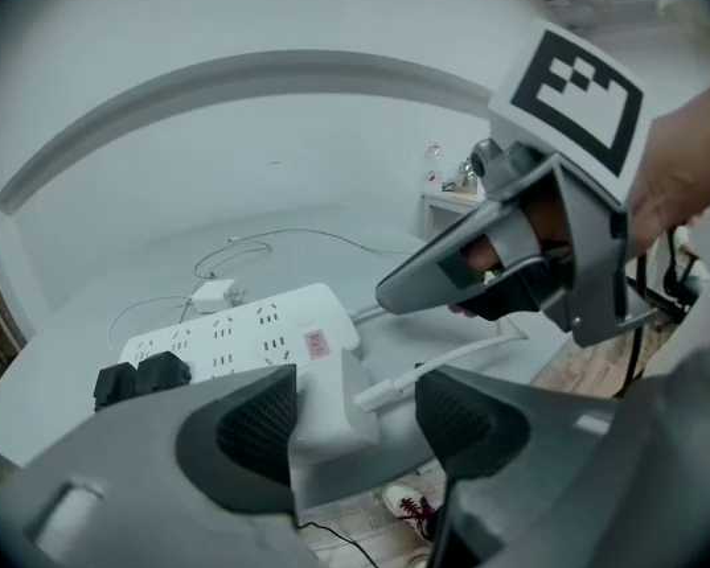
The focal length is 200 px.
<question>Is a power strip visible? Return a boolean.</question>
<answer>true</answer>
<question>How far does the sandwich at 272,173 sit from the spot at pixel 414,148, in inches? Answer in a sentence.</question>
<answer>I can't see the sandwich here.</answer>
